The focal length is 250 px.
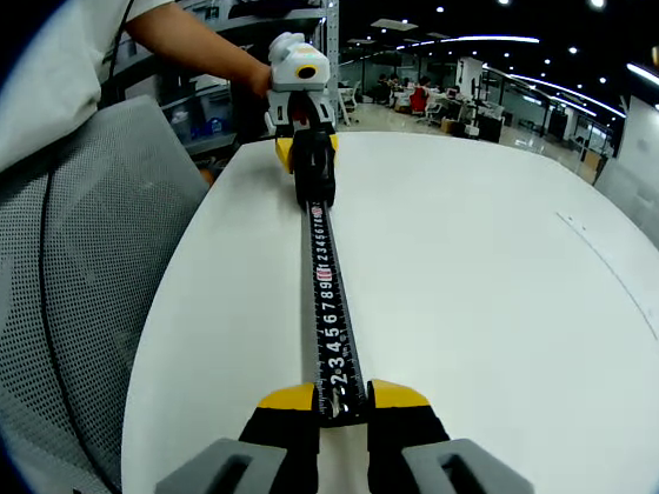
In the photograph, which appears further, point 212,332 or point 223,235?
point 223,235

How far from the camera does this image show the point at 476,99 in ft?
11.647

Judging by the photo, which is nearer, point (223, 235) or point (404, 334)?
point (404, 334)

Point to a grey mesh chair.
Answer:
(47, 281)

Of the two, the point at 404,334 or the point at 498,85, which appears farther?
the point at 498,85

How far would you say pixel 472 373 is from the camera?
0.127 m

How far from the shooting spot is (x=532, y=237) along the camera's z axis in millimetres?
243

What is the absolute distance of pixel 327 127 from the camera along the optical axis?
0.313 metres

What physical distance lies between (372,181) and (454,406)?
30.5 cm

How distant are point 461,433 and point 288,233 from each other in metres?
0.229

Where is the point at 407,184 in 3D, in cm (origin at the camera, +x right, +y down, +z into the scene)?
(11.3, -9.4, 34.4)

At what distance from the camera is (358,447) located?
0.100m

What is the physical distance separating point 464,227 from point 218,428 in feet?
0.978

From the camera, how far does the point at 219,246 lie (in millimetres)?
243

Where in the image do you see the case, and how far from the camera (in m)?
(314,165), 0.260 m

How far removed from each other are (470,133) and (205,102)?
13.137 ft

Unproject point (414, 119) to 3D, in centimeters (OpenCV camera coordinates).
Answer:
(166.1, -261.2, 433.4)

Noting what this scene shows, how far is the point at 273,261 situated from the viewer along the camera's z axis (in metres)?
0.220

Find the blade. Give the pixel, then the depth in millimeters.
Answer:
(326,306), 158 millimeters

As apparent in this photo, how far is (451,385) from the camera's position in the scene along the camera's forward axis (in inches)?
4.85
